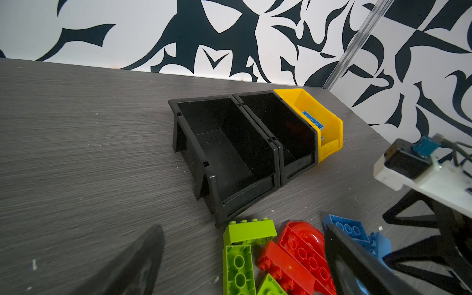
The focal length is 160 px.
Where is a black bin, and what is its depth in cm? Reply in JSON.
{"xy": [230, 153], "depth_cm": 32.7}
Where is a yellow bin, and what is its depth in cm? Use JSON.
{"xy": [297, 97], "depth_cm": 46.8}
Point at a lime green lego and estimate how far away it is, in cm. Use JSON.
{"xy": [238, 268], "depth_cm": 18.7}
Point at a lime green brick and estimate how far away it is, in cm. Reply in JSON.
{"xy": [269, 282], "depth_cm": 19.0}
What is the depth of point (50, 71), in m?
0.328
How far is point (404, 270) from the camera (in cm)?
20.2
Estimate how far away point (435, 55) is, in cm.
53.4
